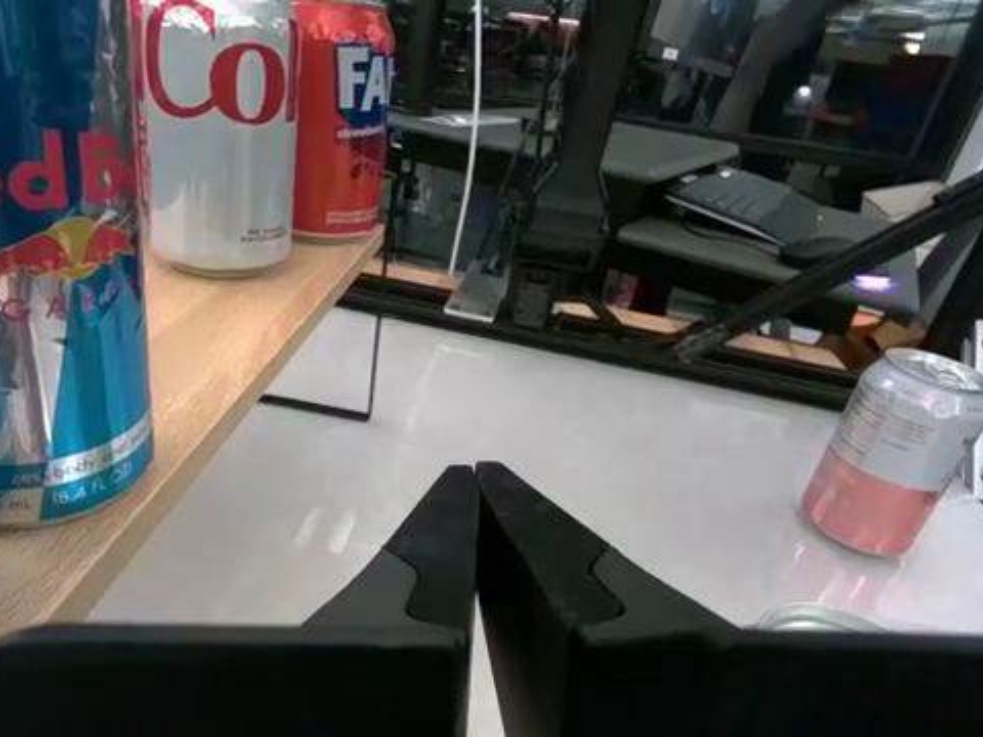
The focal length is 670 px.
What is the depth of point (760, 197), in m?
1.070
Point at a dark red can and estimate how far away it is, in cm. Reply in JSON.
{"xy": [347, 37], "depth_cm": 31.8}
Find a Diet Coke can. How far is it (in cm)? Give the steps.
Position in the image: (916, 416)
Edges: (851, 545), (944, 358)
Apparent span = sqrt((944 - 851)^2 + (545 - 358)^2) = 209 px
Real span ≈ 12.6 cm
Distance from the camera = focal length * real span / apparent span = 670 * 12.6 / 209 = 40.4 cm
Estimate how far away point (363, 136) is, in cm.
34.4
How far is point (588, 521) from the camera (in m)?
0.418
